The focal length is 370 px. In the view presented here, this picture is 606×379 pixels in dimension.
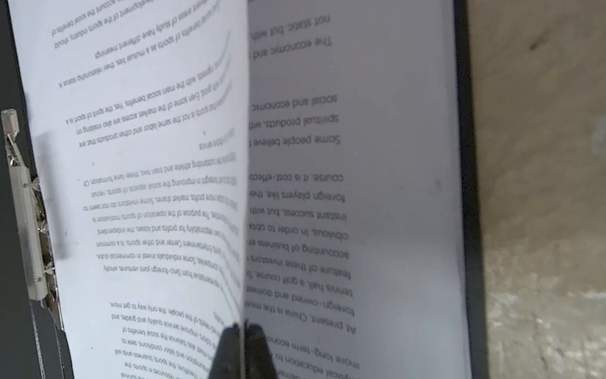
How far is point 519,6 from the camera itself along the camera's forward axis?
107mm

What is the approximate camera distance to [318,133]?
13.5 cm

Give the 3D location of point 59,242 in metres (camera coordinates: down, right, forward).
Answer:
(0.030, -0.146, 0.205)

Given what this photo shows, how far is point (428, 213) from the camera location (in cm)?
12.8

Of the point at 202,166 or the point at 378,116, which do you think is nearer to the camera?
the point at 378,116

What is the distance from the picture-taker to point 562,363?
4.98 inches

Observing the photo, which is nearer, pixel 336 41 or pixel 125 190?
pixel 336 41

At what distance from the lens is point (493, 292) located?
0.128 m

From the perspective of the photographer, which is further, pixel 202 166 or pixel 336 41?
pixel 202 166

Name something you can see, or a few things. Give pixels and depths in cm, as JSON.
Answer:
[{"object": "top sheet", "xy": [154, 159], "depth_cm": 16.3}]

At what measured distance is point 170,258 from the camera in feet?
0.566

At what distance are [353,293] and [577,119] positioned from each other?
8.3 cm

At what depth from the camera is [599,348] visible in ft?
0.400

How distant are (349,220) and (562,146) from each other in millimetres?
63

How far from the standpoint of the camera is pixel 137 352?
0.197 meters

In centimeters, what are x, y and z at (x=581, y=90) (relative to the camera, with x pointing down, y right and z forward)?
(-2.5, 7.1, 10.8)

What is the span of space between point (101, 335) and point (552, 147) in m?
0.225

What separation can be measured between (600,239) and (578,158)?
21 mm
